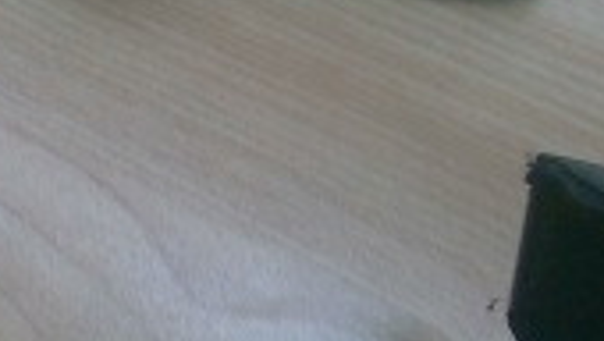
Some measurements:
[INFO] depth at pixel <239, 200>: 14.0 centimetres.
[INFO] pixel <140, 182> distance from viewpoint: 13.9 centimetres.
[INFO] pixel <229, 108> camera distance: 14.9 centimetres.
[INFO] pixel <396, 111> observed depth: 15.2 centimetres.
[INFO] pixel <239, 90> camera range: 15.1 centimetres.
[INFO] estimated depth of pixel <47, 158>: 13.9 centimetres.
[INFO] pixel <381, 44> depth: 15.9 centimetres.
